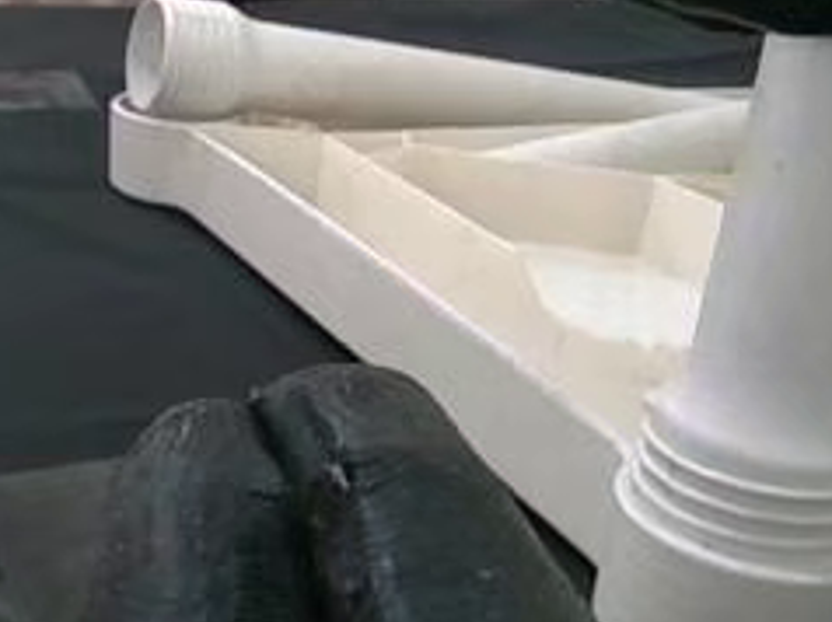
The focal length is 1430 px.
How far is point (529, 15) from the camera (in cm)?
98.8
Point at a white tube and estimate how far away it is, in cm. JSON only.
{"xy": [204, 61], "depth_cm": 55.1}
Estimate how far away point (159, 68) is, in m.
0.55
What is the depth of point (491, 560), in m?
0.07
